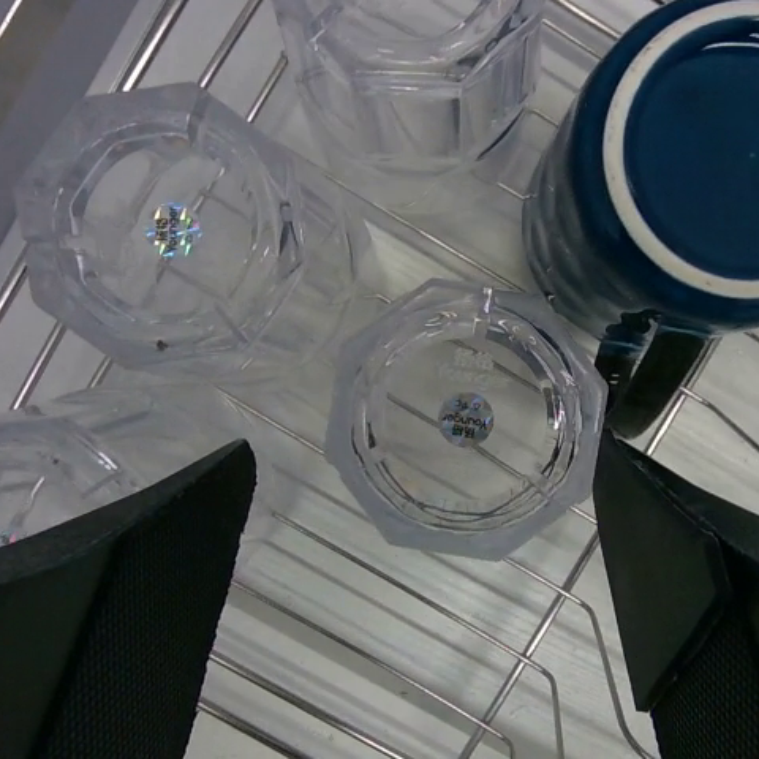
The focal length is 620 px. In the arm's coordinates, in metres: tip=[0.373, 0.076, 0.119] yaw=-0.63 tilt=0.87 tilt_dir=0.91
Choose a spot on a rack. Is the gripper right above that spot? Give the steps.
Rack: at (366, 657)
Where the gripper would land: (421, 486)
Offset right in the image ≈ -0.023 m
Offset up in the image ≈ -0.087 m
Image right, in the arm's axes = (cos(yaw), sin(yaw)) = (cos(-0.63), sin(-0.63)) = (0.808, -0.589)
Image up, in the arm's axes = (-sin(yaw), cos(yaw)) = (0.589, 0.808)
Move = offset right × image right + offset up × image up = -0.023 × (0.808, -0.589) + (-0.087) × (0.589, 0.808) = (-0.070, -0.057) m
Goal = tip + move = (0.373, 0.076) + (-0.070, -0.057) = (0.303, 0.019) m
Length of the move = √((-0.070)² + (-0.057)²) = 0.090 m
Lined up (within 0.02 m)? 0.090 ≥ 0.02, so no
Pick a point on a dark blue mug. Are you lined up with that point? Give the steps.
Dark blue mug: at (747, 143)
Where the gripper would land: (421, 486)
Offset right in the image ≈ 0.076 m
Offset up in the image ≈ 0.081 m
Image right, in the arm's axes = (cos(yaw), sin(yaw)) = (cos(-0.63), sin(-0.63)) = (0.808, -0.589)
Image up, in the arm's axes = (-sin(yaw), cos(yaw)) = (0.589, 0.808)
Move = offset right × image right + offset up × image up = 0.076 × (0.808, -0.589) + 0.081 × (0.589, 0.808) = (0.109, 0.021) m
Goal = tip + move = (0.373, 0.076) + (0.109, 0.021) = (0.482, 0.097) m
Length of the move = √(0.109² + 0.021²) = 0.111 m
Lined up (within 0.02 m)? 0.111 ≥ 0.02, so no
